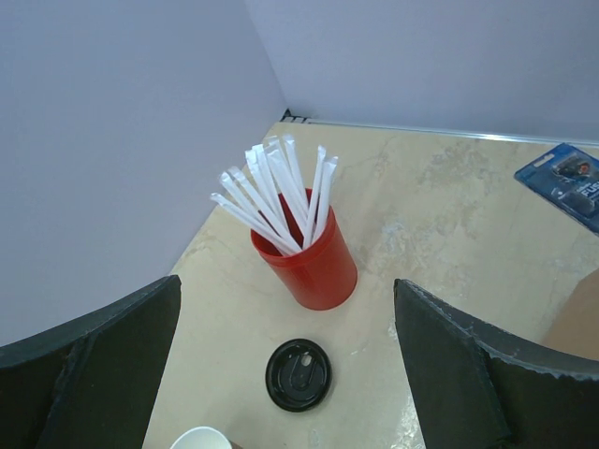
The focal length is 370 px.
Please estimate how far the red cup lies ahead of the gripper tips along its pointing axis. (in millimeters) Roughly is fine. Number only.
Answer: 180
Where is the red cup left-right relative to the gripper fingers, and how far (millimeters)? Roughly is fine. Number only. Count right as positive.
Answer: 27
